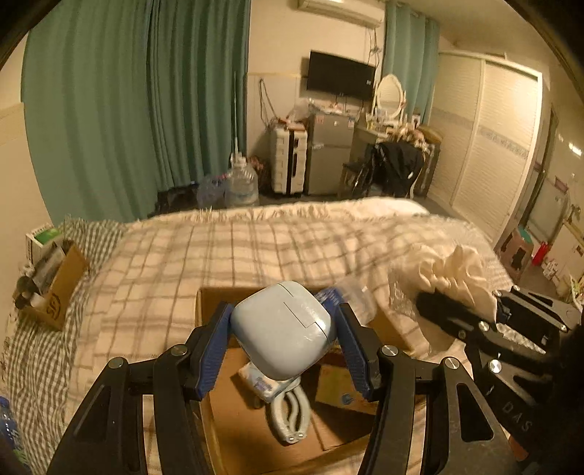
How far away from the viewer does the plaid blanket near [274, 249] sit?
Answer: 18.0 inches.
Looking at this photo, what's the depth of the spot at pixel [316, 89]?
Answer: 69.0 inches.
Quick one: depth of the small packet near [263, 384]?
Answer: 8.5 inches.
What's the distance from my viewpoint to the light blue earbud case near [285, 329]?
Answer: 3.9 inches.
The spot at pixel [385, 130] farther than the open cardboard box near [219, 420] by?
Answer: 67.2 inches.
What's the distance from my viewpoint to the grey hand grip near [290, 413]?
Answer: 8.4 inches.
